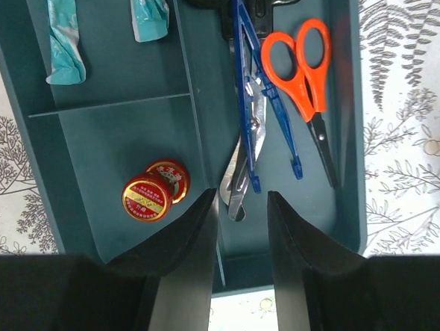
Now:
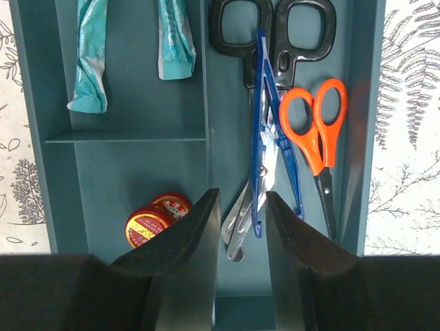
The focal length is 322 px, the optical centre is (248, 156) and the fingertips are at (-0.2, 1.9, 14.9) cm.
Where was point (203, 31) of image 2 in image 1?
out of view
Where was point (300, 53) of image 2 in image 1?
out of view
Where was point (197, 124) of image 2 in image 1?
[177, 84]
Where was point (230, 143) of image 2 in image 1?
[217, 99]
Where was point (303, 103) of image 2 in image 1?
[286, 47]
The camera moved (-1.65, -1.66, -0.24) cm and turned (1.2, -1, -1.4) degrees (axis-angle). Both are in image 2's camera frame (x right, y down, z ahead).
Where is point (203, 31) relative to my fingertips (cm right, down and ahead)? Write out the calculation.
Match in image 1: out of view, so can't triangulate
Estimated depth ≈ 14.5 cm
Right of the camera = (x - centre x) * depth / focal length = (203 - 248) * 14.5 / 322 = -2.0 cm
Down from the camera = (y - centre y) * depth / focal length = (31 - 156) * 14.5 / 322 = -5.6 cm
From the fingertips = (right, down, depth) - fingertips = (-2.0, -5.6, 14.5) - (-0.2, 1.9, 14.9) = (-1.8, -7.5, -0.4) cm
Between the fingers? no
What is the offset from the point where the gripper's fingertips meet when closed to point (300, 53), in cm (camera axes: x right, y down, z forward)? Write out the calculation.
Match in image 1: out of view, so can't triangulate
Estimated depth ≈ 16.1 cm
Right of the camera = (x - centre x) * depth / focal length = (300 - 248) * 16.1 / 322 = 2.6 cm
Down from the camera = (y - centre y) * depth / focal length = (53 - 156) * 16.1 / 322 = -5.2 cm
From the fingertips = (right, down, depth) - fingertips = (2.6, -5.2, 16.1) - (-0.2, 1.9, 14.9) = (2.8, -7.1, 1.2) cm
Between the fingers? no
